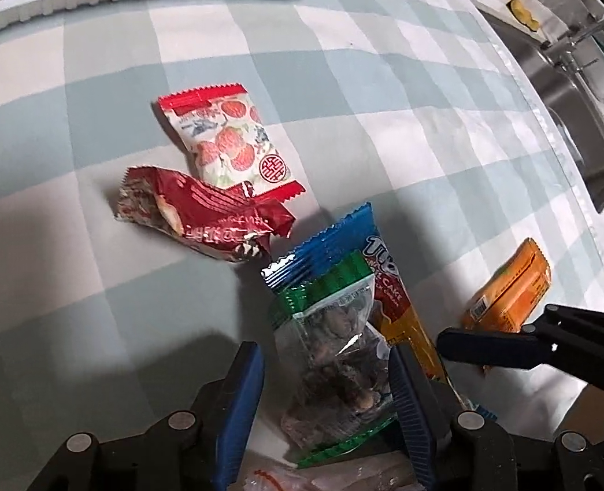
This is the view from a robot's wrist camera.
### Give me the direct distance from the surface at (337, 373) to the surface at (72, 426). I need it in millimeters. Return JSON.
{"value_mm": 97}

### Give me the direct distance from the surface at (314, 139) to the surface at (281, 433). I need it in millimeters. Return JSON.
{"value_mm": 138}

### Give me the direct distance from the surface at (21, 312) to the surface at (317, 316). I need it in millimeters. Return JSON.
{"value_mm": 108}

### Camera-to-surface at (317, 316) range (millimeters)? Return JSON.
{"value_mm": 114}

### Is the separation between the surface at (72, 426) and the camera under 140 millimeters? Return JSON.
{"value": true}

### Out of the surface at (327, 445) and the surface at (314, 139), which is closer in? Return JSON.
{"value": "surface at (327, 445)"}

